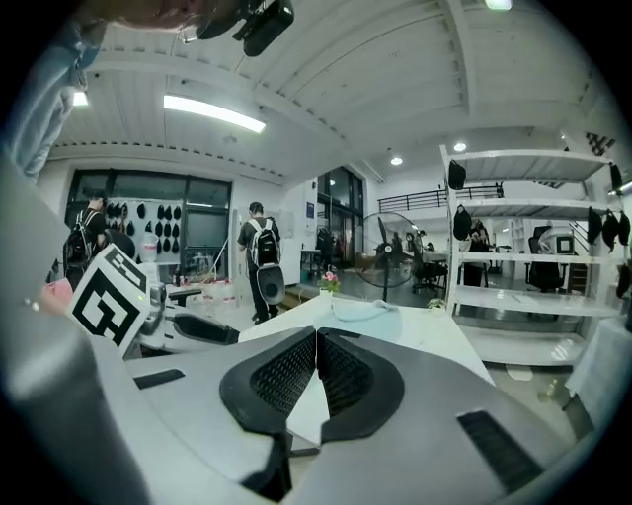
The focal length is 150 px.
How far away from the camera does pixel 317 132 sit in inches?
68.90

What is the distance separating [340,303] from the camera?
2.551ft

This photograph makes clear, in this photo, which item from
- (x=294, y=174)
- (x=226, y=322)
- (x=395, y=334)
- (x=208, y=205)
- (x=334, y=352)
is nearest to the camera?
(x=334, y=352)

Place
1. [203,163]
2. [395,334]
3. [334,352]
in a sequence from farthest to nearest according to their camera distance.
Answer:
1. [203,163]
2. [395,334]
3. [334,352]

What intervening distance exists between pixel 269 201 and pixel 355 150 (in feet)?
7.150

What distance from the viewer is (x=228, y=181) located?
292.5 cm

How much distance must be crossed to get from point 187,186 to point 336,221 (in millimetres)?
4650

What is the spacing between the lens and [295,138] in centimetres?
209.5

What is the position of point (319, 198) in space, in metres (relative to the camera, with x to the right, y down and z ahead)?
(0.085, -1.935, 4.927)

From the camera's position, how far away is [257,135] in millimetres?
1960

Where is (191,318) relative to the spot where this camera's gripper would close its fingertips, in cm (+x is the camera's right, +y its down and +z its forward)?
(-16.7, 3.4, 5.5)

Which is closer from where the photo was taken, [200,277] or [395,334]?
[395,334]

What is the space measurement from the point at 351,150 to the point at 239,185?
2.350 meters

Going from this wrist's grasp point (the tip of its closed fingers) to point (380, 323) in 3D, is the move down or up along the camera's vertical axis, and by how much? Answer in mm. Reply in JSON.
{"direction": "down", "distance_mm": 215}

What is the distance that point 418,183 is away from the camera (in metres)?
5.785

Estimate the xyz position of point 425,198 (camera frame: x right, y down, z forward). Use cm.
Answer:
(492.0, -257.3, 569.3)

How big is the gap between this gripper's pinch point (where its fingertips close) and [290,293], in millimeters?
2951

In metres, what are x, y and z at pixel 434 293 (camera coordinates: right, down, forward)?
(2.116, 0.694, 2.254)

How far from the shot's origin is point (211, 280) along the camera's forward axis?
8.108 feet

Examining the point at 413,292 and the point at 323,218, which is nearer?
the point at 413,292

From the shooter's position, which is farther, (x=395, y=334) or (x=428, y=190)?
(x=428, y=190)

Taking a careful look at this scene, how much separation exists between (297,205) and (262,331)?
149.50 inches

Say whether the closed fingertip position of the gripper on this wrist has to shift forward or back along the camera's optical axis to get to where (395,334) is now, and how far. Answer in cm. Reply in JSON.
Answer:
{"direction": "forward", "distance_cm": 33.1}

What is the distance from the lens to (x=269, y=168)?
3039mm

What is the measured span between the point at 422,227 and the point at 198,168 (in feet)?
26.146

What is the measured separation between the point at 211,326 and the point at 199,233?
10.841 ft

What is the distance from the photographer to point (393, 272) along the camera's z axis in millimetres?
1461
